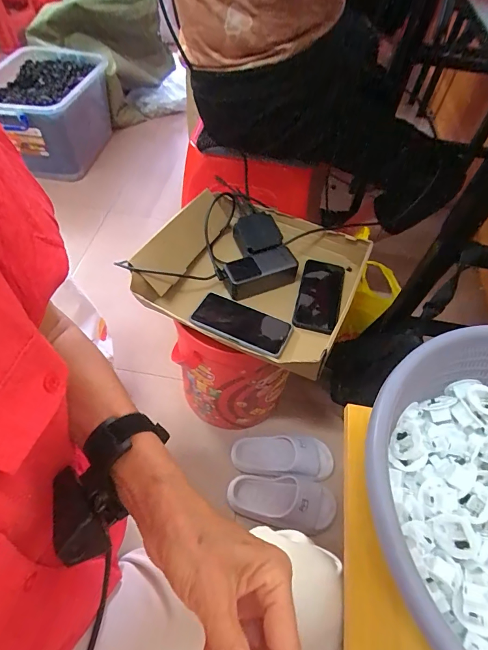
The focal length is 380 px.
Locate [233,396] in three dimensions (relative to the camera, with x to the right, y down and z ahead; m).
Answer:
(-0.020, 0.143, 0.750)

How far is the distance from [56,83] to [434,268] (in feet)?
4.375

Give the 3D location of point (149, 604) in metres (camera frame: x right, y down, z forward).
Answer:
(-0.081, 0.241, 0.325)

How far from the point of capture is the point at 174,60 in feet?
5.389

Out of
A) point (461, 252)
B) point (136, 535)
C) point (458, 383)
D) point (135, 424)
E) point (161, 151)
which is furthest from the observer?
point (161, 151)

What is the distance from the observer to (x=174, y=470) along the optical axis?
249 millimetres

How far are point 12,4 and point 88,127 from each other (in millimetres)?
797

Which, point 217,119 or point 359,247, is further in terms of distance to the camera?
point 359,247

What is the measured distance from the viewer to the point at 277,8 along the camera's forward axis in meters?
0.484

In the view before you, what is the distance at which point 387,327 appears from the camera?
0.749 meters

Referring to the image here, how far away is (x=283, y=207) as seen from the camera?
79.9 cm

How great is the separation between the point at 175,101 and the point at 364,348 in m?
1.319

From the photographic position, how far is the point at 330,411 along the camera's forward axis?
0.932 metres

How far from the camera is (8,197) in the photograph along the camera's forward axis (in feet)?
0.689

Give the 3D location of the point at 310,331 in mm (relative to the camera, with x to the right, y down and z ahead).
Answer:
(115, 12, 648)

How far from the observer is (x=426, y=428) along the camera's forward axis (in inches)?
13.69

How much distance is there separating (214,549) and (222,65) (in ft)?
2.053

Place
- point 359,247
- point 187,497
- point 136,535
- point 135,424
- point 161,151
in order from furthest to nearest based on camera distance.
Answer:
point 161,151 > point 359,247 > point 136,535 > point 135,424 > point 187,497

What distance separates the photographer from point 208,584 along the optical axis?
8.01 inches

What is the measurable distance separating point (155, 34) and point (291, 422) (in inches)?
62.93

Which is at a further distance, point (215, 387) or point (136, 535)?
point (215, 387)

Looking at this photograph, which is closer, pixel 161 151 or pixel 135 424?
pixel 135 424

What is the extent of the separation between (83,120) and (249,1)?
127.6 centimetres
